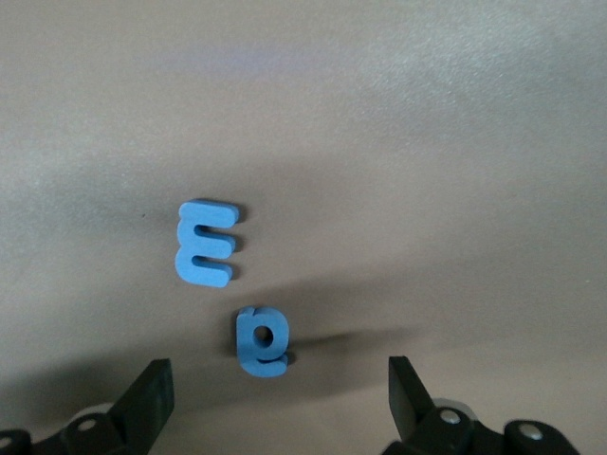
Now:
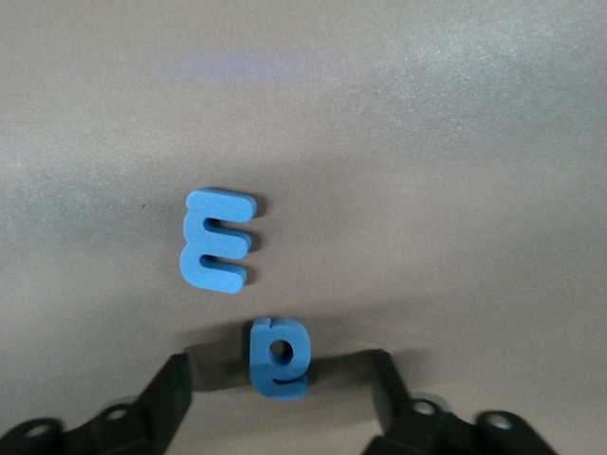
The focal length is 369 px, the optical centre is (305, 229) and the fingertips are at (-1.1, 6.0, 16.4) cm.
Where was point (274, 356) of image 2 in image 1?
[258, 340]
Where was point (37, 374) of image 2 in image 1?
[54, 360]
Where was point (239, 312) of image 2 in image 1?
[227, 302]
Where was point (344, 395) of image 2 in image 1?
[321, 371]
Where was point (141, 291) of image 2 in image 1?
[143, 287]
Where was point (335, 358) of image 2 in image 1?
[314, 338]
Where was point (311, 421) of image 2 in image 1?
[293, 394]
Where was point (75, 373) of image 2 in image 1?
[89, 358]
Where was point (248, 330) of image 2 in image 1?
[234, 318]
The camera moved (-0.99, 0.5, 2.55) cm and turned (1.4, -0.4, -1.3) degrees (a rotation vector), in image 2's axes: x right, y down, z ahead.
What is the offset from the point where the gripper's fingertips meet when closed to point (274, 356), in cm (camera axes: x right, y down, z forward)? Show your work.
Same point in image 1: (258, 340)
Lens distortion: small
Corrected for the turn = (258, 340) rotated by (-1.4, 0.4, 1.3) degrees = (258, 349)
Disparity in x = 258 − 274 = -16 px
Pixels from centre = 258 − 305 = -47 px
Depth = (focal length × move right − pixels from centre × move ahead) ÷ disparity = (369 × (-0.99) − (-47) × 2.55) ÷ (-16) = (-365.31 − (-119.85)) ÷ (-16) = -245.46 ÷ (-16) = 15.3 cm
Right of the camera = (x − centre x) × depth ÷ focal length = (274 − 305) × 15.3 ÷ 369 = -1.3 cm
Down from the camera = (y − centre y) × depth ÷ focal length = (356 − 229) × 15.3 ÷ 369 = 5.3 cm
Offset = (right, down, depth) − fingertips = (-1.3, 5.3, 15.3) − (-1.1, 6.0, 16.4) = (-0.2, -0.7, -1.1) cm
Between the fingers? yes
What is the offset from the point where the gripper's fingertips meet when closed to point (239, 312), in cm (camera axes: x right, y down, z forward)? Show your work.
Same point in image 1: (227, 302)
Lens distortion: small
Corrected for the turn = (227, 302) rotated by (-1.4, 0.4, 1.3) degrees = (228, 310)
Disparity in x = 228 − 239 = -11 px
Pixels from centre = 228 − 305 = -77 px
Depth = (focal length × move right − pixels from centre × move ahead) ÷ disparity = (369 × (-0.99) − (-77) × 2.55) ÷ (-11) = (-365.31 − (-196.35)) ÷ (-11) = -168.96 ÷ (-11) = 15.4 cm
Right of the camera = (x − centre x) × depth ÷ focal length = (239 − 305) × 15.4 ÷ 369 = -2.8 cm
Down from the camera = (y − centre y) × depth ÷ focal length = (312 − 229) × 15.4 ÷ 369 = 3.5 cm
Offset = (right, down, depth) − fingertips = (-2.8, 3.5, 15.4) − (-1.1, 6.0, 16.4) = (-1.7, -2.5, -1.0) cm
Between the fingers? no
